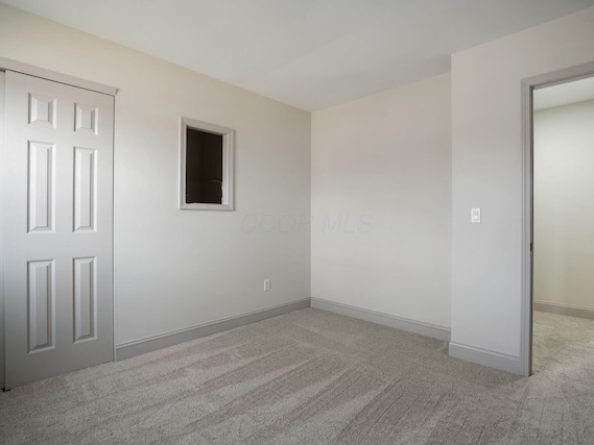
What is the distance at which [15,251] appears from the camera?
90.1 inches

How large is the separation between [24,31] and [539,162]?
5485 millimetres

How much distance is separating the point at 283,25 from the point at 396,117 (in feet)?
5.48

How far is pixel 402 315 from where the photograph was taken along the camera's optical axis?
348 centimetres

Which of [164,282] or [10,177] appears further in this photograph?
[164,282]

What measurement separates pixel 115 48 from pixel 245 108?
52.8 inches

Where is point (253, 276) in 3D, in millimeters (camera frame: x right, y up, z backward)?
(-503, -629, -3741)

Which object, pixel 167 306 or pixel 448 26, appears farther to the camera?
pixel 167 306

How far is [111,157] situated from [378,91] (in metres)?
2.81

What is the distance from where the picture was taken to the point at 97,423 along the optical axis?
1.87 meters

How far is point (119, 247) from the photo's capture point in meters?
2.73

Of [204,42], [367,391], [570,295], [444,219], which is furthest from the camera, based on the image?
[570,295]

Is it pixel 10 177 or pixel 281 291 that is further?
pixel 281 291

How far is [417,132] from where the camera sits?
338 centimetres

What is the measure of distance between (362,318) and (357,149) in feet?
6.71

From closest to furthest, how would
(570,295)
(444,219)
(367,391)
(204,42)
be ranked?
(367,391)
(204,42)
(444,219)
(570,295)

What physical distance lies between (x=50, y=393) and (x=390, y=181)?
3.45 m

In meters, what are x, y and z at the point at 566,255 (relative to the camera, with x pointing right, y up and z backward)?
(3.42, -0.42, -3.98)

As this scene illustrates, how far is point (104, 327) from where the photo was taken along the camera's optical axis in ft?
8.72

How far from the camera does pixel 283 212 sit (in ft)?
13.4

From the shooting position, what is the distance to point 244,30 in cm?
252

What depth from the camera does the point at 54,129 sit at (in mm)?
2427

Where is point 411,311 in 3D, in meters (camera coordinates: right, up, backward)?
(1.23, -0.95, -3.41)
